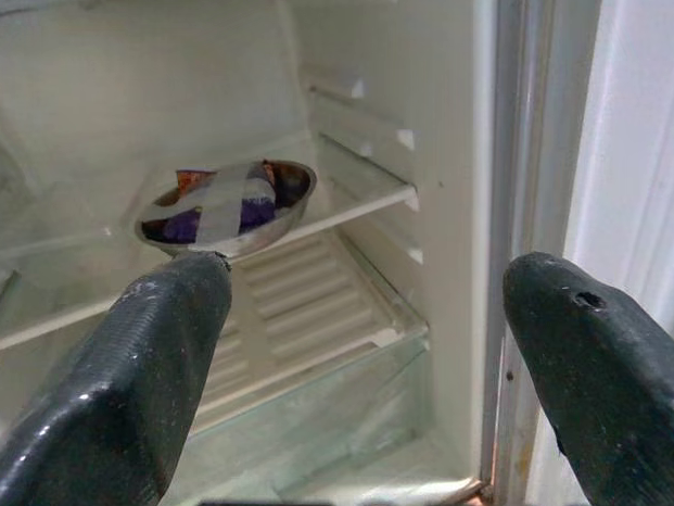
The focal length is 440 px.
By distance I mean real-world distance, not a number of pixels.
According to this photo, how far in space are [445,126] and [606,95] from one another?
0.130 m

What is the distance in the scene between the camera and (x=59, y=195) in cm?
52.4

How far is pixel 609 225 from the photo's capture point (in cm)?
26.7

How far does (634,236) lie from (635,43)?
0.382ft

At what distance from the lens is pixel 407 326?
519mm

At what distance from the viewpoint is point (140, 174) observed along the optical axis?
55.1 centimetres

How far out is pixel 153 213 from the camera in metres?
0.409

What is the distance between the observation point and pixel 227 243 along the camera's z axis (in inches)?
13.70

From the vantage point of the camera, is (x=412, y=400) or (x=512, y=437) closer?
(x=512, y=437)

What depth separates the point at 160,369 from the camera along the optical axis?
0.066 m

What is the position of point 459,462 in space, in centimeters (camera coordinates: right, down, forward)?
(17.2, 29.3, 61.2)

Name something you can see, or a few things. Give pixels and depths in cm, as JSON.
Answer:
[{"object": "foil-covered bowl", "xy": [228, 203], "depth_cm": 39.1}]

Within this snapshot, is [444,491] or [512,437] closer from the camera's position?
[512,437]

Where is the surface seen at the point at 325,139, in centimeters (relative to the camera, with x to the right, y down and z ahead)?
(-1.6, -15.2, 58.5)

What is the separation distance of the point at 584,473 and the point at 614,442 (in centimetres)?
1.3

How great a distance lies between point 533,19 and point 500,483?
52.8cm

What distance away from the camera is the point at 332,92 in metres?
0.511

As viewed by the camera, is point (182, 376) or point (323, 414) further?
point (323, 414)
